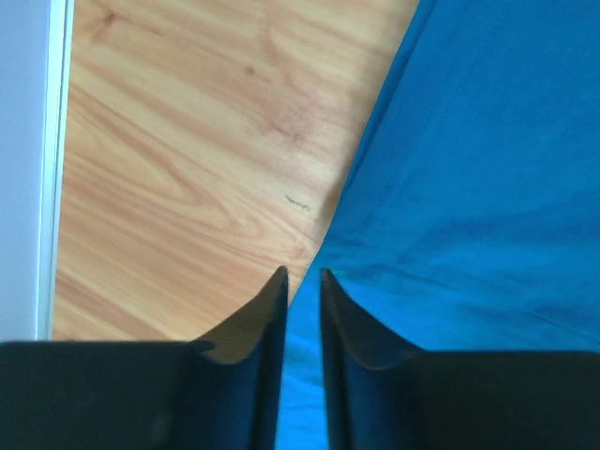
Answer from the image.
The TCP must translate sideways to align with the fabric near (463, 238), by 6.9 centimeters right.
